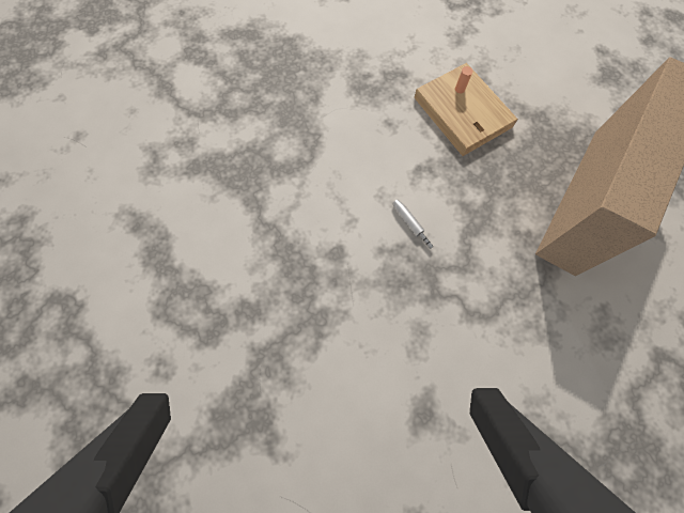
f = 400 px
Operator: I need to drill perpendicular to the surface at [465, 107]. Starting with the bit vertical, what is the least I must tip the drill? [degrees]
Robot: Approximately 0°
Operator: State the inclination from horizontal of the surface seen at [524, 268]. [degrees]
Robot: Approximately 0°
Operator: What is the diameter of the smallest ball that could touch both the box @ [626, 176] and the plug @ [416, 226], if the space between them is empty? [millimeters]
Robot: Approximately 76 millimetres
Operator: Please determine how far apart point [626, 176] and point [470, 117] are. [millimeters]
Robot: Approximately 131 millimetres
